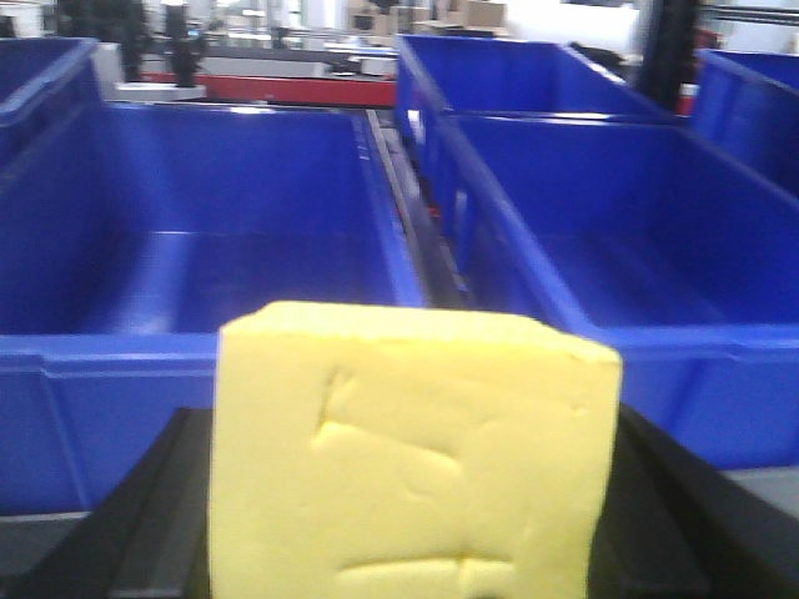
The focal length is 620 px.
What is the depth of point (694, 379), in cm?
47.1
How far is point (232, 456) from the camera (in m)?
0.079
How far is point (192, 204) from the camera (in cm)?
83.2
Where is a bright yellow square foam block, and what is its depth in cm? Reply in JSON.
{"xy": [412, 437], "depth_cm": 7.9}
